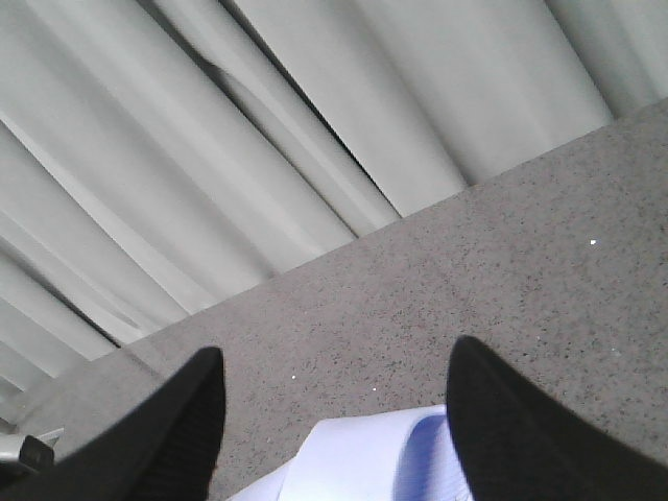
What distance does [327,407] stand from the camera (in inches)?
19.10

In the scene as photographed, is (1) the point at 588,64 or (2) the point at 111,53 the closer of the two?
(1) the point at 588,64

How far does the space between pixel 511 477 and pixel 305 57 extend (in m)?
0.546

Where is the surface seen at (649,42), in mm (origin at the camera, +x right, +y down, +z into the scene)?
(297, -188, 491)

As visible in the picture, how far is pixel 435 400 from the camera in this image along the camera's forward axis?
1.339 ft

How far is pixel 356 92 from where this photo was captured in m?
0.581

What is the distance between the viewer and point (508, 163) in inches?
23.85

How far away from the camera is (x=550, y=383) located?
0.355 metres

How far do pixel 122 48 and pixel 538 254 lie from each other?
522 millimetres

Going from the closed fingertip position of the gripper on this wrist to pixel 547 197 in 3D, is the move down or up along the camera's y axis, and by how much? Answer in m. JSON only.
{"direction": "up", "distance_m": 0.074}

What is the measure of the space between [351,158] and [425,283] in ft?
0.667

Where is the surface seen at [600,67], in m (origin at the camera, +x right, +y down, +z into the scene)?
(0.269, -0.176, 0.528)

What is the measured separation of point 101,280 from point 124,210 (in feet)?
0.569

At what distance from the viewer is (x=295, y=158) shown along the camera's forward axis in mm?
669

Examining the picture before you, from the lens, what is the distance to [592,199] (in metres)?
0.469

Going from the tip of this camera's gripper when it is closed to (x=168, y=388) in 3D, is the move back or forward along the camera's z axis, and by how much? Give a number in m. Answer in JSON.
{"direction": "back", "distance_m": 0.025}

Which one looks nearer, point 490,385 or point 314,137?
point 490,385

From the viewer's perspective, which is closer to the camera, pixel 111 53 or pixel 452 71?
pixel 452 71

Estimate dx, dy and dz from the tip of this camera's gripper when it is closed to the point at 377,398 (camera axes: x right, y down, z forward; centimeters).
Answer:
(3.4, 10.8, 33.4)

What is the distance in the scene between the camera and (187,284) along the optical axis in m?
0.847

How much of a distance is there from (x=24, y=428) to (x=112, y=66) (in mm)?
772

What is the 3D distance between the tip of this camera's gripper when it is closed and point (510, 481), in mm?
45

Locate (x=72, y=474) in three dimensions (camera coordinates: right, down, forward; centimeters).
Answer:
(-3.5, 3.1, 6.8)

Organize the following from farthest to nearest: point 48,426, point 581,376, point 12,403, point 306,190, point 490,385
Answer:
1. point 12,403
2. point 48,426
3. point 306,190
4. point 581,376
5. point 490,385

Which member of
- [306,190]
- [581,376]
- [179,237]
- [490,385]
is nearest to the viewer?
[490,385]

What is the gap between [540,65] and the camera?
521 millimetres

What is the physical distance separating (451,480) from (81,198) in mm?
700
